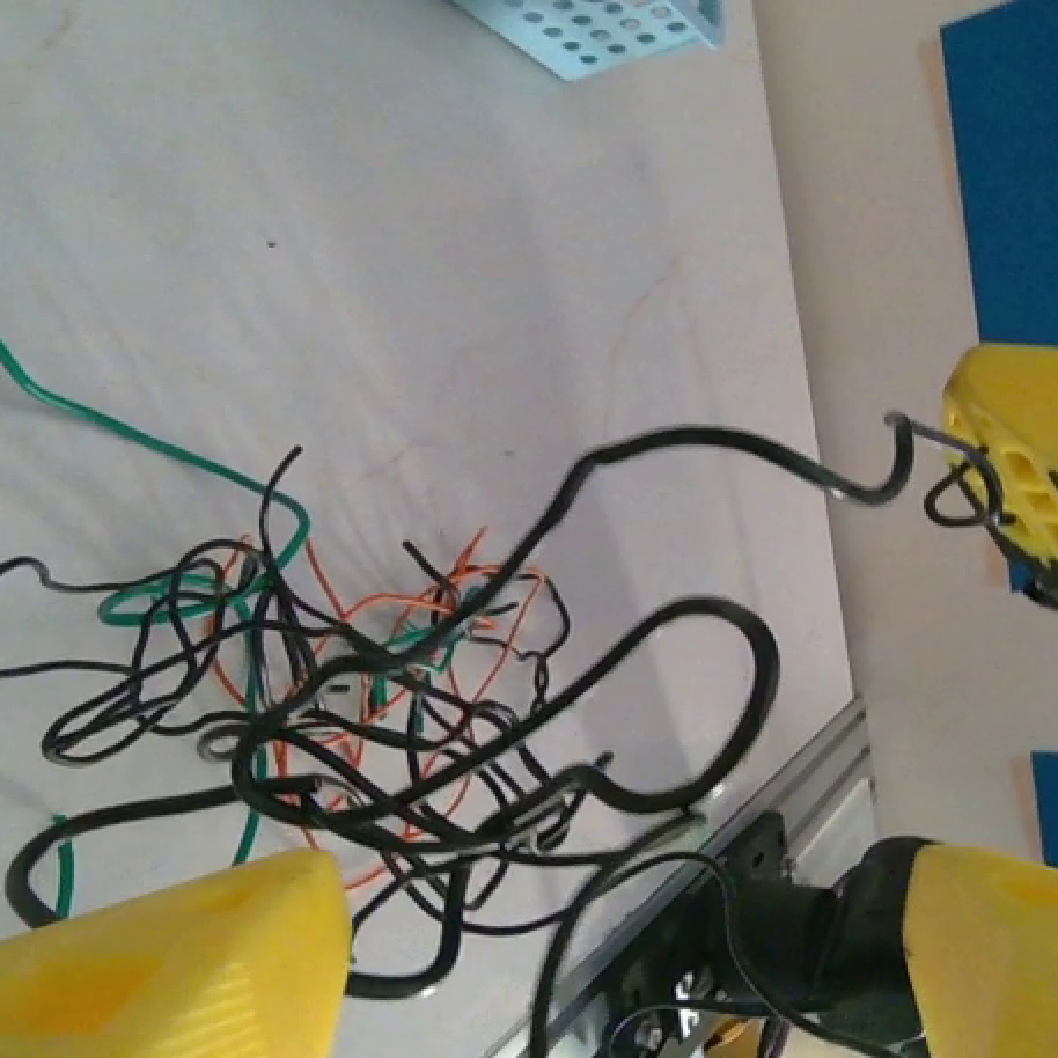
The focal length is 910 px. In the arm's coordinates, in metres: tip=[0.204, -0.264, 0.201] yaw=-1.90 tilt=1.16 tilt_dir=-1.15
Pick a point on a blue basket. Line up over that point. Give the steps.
Blue basket: pixel (577, 40)
Spot straight below the gripper: left of the image
Error right in the image ≈ 0.200 m
Error up in the image ≈ 0.328 m
Image right, in the arm's axes = (cos(yaw), sin(yaw)) = (cos(-1.90), sin(-1.90)) = (-0.323, -0.946)
Image up, in the arm's axes = (-sin(yaw), cos(yaw)) = (0.946, -0.323)
Move = error right * image right + error up * image up = 0.200 * (-0.323, -0.946) + 0.328 * (0.946, -0.323) = (0.246, -0.295) m
Target = tip + move = (0.204, -0.264) + (0.246, -0.295) = (0.450, -0.559) m
Distance to move = sqrt(0.246^2 + (-0.295)^2) = 0.384 m
Lined up to begin with (within 0.02 m)? 0.384 >= 0.02, so no
